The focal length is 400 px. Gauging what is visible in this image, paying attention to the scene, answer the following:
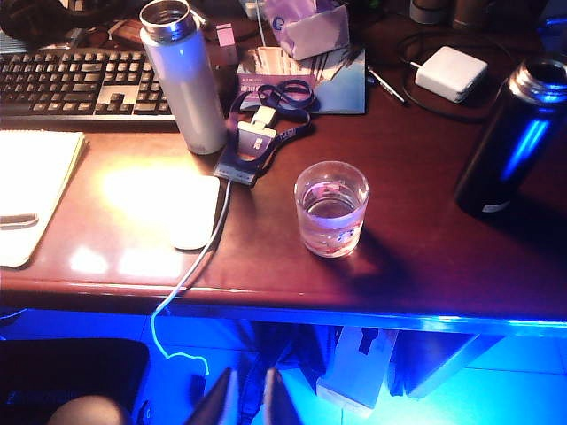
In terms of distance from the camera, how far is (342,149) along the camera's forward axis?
1.887 ft

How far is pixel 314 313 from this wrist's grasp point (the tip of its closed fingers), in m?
0.382

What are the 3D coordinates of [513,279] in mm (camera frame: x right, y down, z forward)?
(252, 75, 459)

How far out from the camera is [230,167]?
1.827ft

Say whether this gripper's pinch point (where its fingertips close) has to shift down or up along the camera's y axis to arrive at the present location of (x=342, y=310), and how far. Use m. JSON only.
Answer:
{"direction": "down", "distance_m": 0.072}

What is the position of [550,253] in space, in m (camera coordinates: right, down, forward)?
(0.304, 0.047, 0.473)

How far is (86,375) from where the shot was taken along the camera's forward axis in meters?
0.691

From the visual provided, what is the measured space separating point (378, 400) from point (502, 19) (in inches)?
40.68

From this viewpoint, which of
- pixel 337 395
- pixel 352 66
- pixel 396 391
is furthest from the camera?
pixel 396 391

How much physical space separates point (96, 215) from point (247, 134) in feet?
0.770

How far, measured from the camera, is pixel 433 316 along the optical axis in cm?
44.5

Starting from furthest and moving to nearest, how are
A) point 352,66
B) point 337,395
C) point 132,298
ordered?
point 337,395 → point 352,66 → point 132,298

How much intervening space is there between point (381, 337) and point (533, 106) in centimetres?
81.3

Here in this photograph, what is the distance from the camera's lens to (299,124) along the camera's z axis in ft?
1.983

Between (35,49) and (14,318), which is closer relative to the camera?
(35,49)

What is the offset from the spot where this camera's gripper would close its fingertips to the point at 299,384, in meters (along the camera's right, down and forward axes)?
(0.037, 0.491, 1.151)

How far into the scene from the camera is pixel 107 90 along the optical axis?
628 mm

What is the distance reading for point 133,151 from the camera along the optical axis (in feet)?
1.946

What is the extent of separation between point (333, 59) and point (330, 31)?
4.3 centimetres

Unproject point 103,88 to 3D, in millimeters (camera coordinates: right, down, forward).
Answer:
(-293, -196, 630)

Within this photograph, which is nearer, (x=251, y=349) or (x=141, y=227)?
(x=141, y=227)

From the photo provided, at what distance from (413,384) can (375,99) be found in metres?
0.811

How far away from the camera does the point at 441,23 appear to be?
2.335 feet

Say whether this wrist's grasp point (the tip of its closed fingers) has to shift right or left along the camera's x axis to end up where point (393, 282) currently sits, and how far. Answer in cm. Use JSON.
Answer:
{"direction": "right", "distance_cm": 12.7}

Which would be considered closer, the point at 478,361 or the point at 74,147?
the point at 74,147

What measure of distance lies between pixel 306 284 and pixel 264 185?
15.6cm

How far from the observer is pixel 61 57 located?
0.656m
